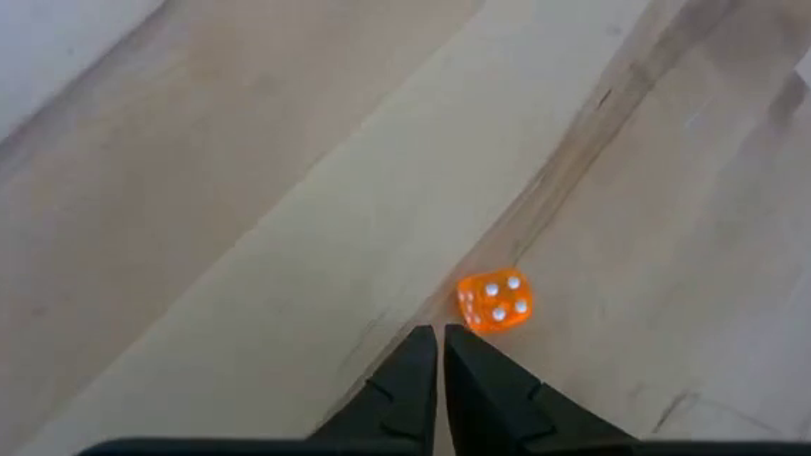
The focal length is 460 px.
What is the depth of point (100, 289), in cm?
10.3
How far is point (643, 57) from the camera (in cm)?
14.4
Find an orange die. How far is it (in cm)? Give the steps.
Location: (491, 292)
Endpoints: (461, 309), (532, 293)
Size in pixels = sqrt((532 - 461)^2 + (309 - 293)^2) = 73 px
Actual size: about 1.8 cm
Depth = focal length * actual size / size in pixels = 460 * 1.8 / 73 = 11.3 cm
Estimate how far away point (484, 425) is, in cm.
7.4
